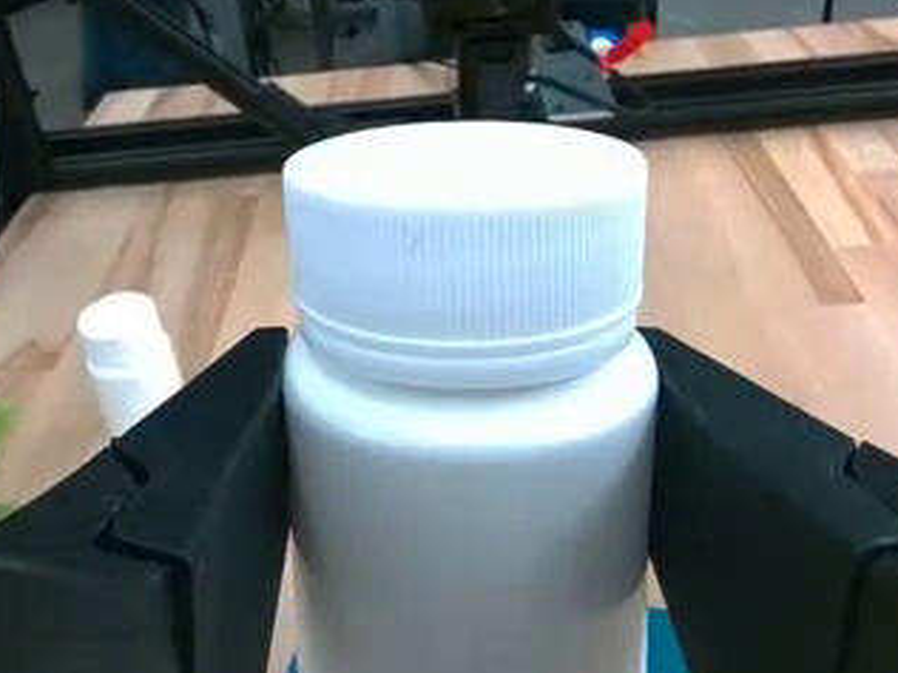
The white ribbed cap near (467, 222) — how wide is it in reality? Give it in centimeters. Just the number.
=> 3.0
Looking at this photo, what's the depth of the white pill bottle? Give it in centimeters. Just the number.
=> 7.7
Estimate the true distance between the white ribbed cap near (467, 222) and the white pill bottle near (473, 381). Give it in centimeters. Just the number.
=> 1.4
